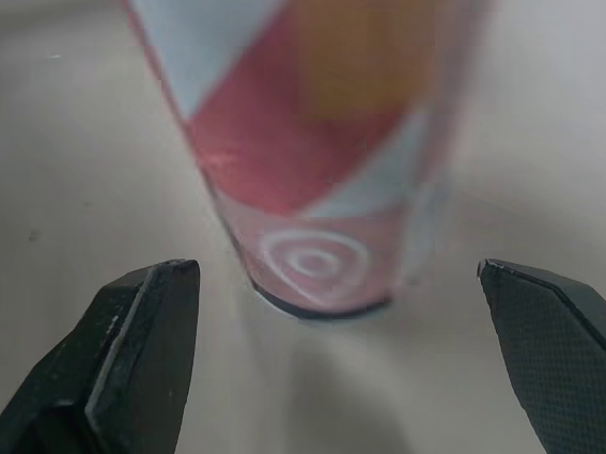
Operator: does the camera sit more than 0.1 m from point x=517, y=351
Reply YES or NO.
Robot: NO
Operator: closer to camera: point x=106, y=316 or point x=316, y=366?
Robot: point x=106, y=316
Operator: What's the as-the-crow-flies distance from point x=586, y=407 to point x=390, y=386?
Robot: 0.052 m
